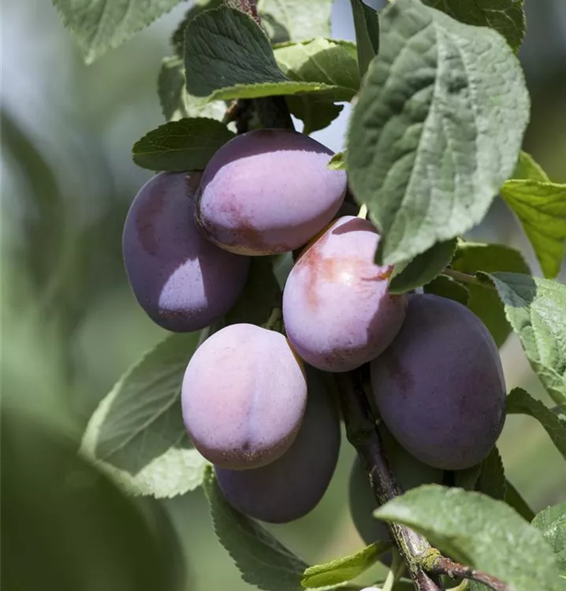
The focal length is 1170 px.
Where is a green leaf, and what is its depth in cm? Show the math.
Pixel: (147, 425)
Edges: (138, 493), (163, 340)
Apparent size = √((163 - 138)² + (493 - 340)²) = 155 px
Physical size ≈ 5.1 cm
Distance = focal length × physical size / apparent size = 1170 × 5.1 / 155 = 38.5 cm
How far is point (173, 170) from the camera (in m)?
0.329
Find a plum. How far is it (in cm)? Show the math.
Pixel: (441, 384)
Edges: (429, 294), (454, 469)
Apparent size = √((454 - 429)² + (469 - 294)²) = 177 px
Physical size ≈ 4.6 cm
Distance = focal length × physical size / apparent size = 1170 × 4.6 / 177 = 30.4 cm
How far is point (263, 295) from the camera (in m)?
0.344
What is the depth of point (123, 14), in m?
0.285
